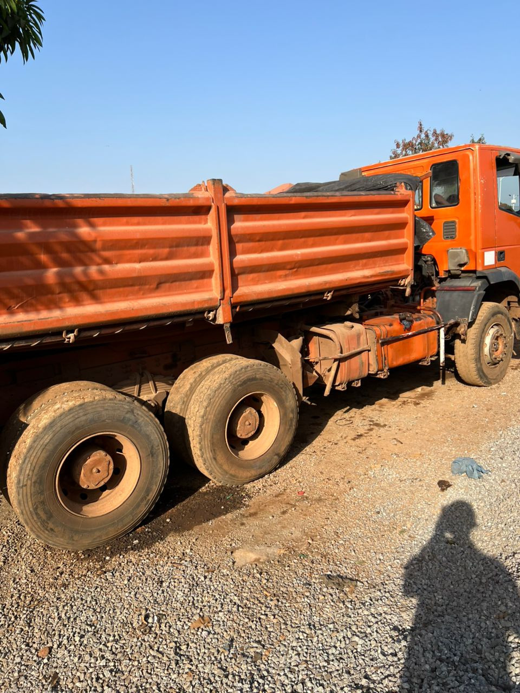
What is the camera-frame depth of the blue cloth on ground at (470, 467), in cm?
417.6
